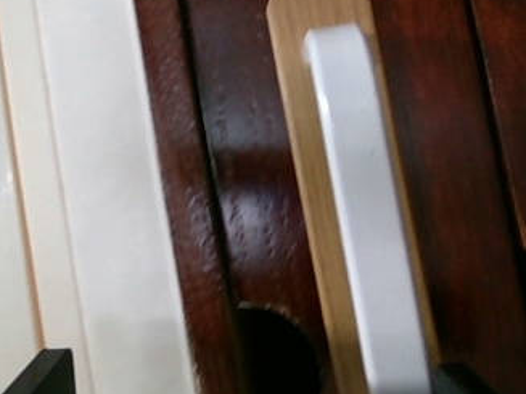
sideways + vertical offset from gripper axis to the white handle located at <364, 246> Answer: right 0.027 m, up 0.027 m
